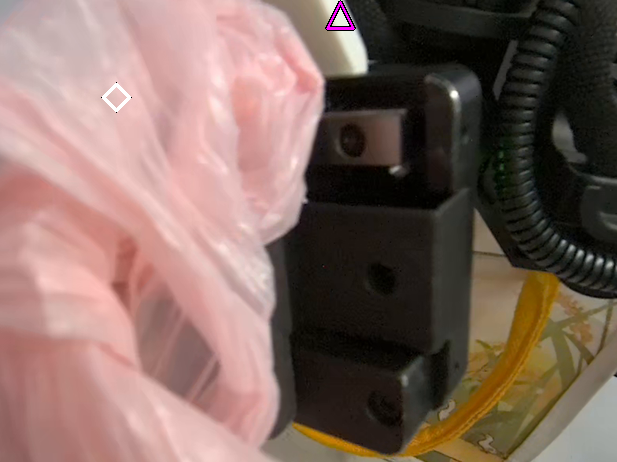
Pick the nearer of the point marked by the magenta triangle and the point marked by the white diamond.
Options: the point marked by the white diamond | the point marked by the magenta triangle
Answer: the point marked by the white diamond
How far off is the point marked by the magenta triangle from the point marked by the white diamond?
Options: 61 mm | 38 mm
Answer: 61 mm
